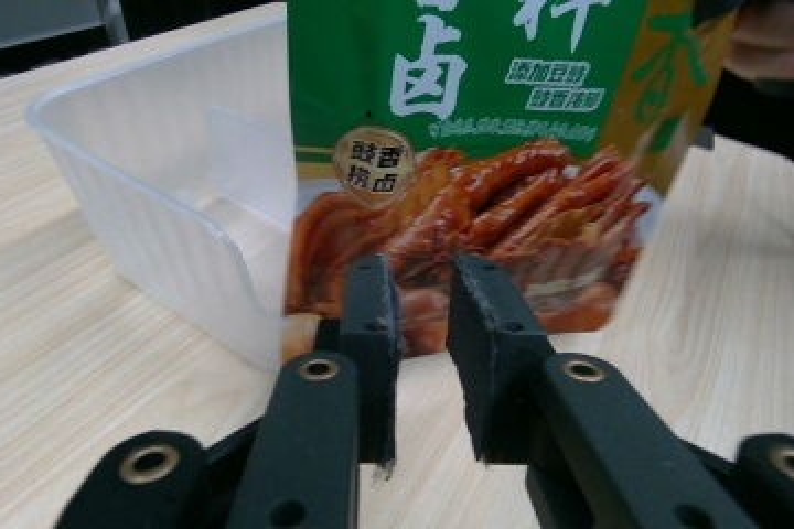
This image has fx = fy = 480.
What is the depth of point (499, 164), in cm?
16.4
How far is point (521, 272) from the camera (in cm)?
19.6
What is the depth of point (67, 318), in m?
0.23
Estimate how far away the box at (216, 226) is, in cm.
22.9
